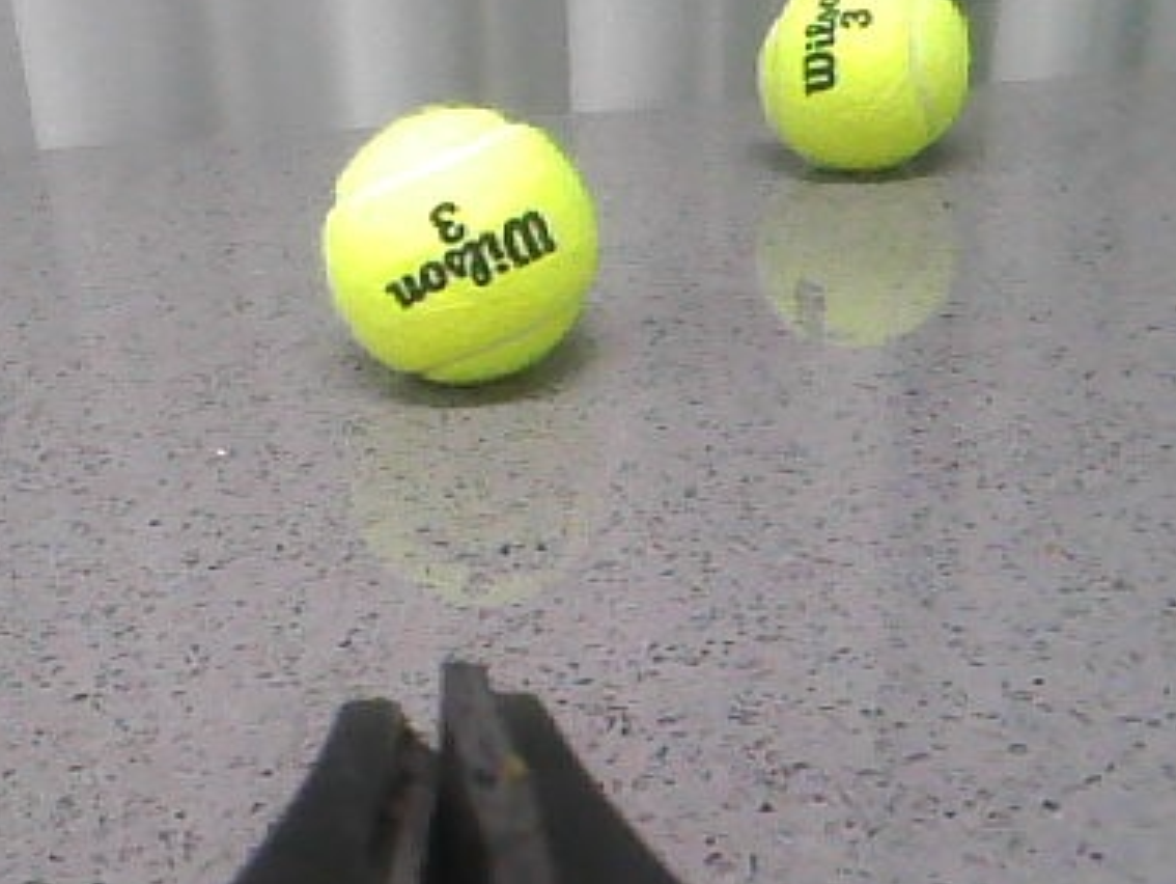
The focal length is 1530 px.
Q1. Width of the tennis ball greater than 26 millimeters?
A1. yep

